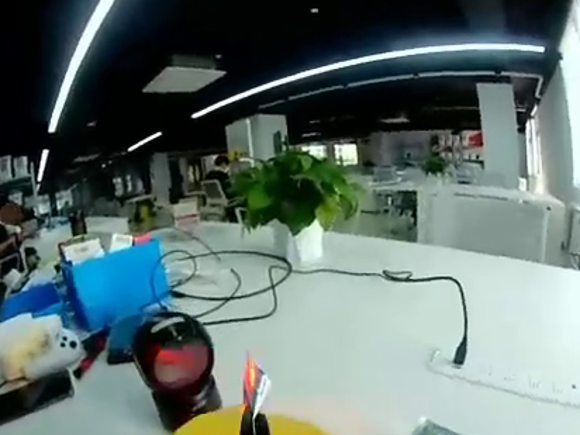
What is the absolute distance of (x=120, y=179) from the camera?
5.21 metres

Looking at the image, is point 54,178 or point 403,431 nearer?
point 403,431

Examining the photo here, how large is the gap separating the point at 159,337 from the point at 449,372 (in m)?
0.37

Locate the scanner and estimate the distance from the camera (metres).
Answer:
(176,366), 0.255 metres

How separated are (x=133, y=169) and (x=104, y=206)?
3.046 feet

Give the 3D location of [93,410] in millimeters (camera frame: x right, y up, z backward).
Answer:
(-264, -249, -271)

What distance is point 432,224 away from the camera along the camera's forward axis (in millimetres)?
968

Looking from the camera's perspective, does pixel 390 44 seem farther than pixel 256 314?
Yes

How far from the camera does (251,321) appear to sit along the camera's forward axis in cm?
51.9

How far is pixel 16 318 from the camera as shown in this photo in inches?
13.76

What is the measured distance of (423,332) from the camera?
428mm

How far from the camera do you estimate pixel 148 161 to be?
532.8 cm

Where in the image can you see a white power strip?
(517,380)

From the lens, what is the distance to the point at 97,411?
271mm

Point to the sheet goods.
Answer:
(254, 390)

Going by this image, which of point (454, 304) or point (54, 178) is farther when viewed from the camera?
point (54, 178)

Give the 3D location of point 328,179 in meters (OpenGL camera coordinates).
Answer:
(0.098, 0.097, -0.746)

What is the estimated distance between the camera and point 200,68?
11.114 ft

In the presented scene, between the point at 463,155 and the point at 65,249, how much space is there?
5.59 metres

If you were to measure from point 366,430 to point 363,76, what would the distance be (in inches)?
202.13

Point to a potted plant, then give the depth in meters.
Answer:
(296, 200), 0.749 meters
